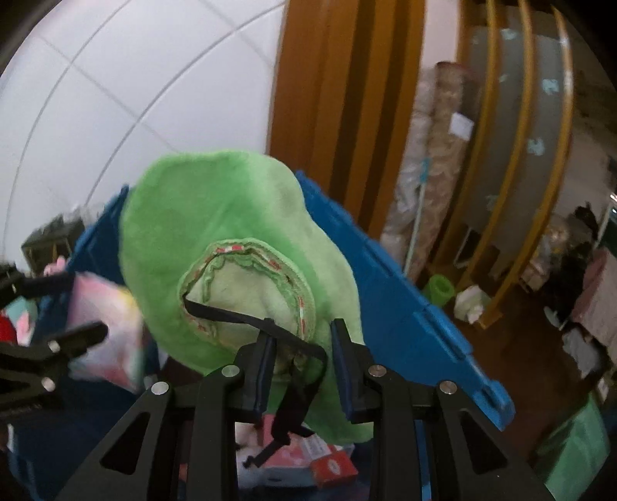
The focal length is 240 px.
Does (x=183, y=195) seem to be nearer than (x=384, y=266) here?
Yes

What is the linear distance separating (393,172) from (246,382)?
85.4cm

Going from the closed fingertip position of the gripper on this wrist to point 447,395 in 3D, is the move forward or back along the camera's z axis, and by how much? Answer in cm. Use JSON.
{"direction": "back", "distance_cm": 7.0}

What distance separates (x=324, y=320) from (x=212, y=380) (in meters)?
0.065

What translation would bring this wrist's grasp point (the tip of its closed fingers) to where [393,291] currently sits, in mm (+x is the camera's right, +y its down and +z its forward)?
(96, -1, 122)

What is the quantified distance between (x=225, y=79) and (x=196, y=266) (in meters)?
0.745

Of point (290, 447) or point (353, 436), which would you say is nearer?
point (353, 436)

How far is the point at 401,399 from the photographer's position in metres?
0.061

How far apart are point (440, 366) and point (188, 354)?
218mm

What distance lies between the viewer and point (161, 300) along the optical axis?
0.120 metres

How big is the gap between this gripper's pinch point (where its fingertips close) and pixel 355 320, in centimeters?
2.6

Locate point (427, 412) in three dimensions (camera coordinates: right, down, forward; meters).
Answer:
(0.042, 0.053, 0.061)

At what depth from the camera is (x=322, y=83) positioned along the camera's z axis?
0.568 m

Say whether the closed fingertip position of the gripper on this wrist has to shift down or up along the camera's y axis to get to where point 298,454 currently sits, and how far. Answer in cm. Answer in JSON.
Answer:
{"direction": "down", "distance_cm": 19.2}

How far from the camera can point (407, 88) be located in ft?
1.887

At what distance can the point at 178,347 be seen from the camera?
132 millimetres

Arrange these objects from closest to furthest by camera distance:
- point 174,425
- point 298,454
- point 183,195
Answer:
point 174,425, point 183,195, point 298,454

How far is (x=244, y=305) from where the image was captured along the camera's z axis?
123mm

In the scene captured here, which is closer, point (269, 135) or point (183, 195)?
point (183, 195)

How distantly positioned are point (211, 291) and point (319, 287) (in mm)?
58

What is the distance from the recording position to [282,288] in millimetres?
121

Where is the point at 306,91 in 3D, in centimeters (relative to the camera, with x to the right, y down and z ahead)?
(0.0, -50.3, 58.0)

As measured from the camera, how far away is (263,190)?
4.59 inches

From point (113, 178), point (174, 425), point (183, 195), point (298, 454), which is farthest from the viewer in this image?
point (113, 178)

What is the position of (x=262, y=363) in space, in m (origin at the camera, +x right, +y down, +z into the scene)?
(-0.017, 0.040, 0.085)

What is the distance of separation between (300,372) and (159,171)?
13.0 cm

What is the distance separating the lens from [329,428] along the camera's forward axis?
117 mm
